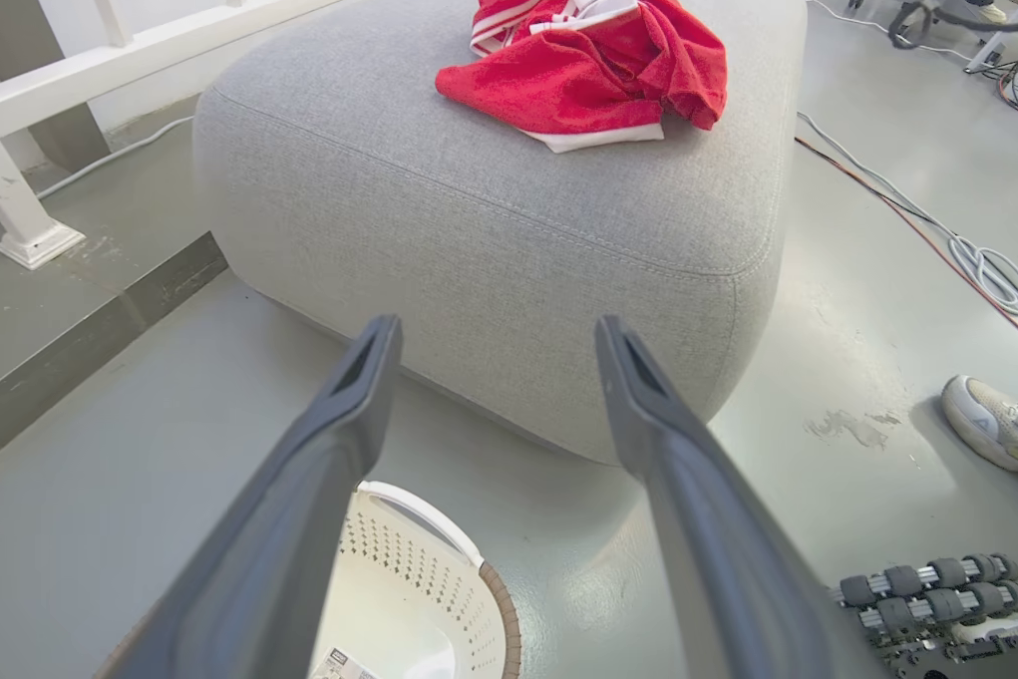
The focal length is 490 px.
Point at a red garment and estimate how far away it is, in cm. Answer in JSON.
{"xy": [582, 72], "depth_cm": 35.4}
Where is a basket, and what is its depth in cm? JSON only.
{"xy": [418, 607], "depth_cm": 44.7}
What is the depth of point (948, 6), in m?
2.010
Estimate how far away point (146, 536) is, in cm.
46.5
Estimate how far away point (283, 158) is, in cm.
40.4
